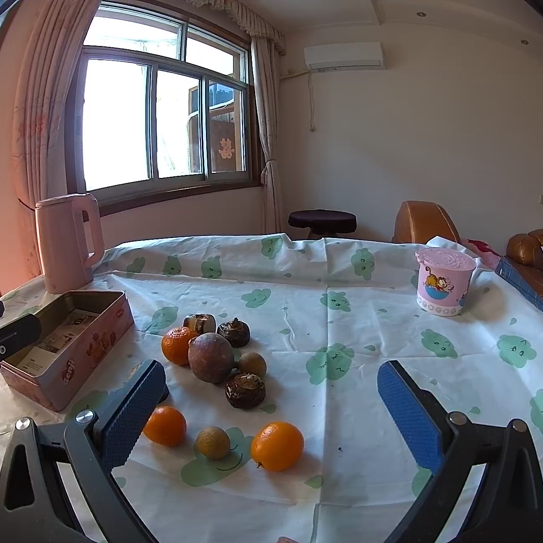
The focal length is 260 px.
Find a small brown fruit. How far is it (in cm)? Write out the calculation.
Pixel: (253, 364)
Opposite edges: (239, 360), (266, 367)
Size in pixels = √((266 - 239)² + (367 - 360)²) = 28 px
Real size ≈ 2.8 cm
Distance = focal length × real size / size in pixels = 260 × 2.8 / 28 = 26.0 cm
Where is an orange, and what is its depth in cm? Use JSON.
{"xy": [180, 345], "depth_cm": 25.2}
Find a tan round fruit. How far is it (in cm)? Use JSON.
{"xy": [212, 442], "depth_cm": 15.8}
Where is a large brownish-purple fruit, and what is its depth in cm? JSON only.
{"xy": [211, 357], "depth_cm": 22.1}
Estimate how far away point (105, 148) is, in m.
1.082
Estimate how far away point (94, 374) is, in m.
0.238
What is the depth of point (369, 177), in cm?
216.2
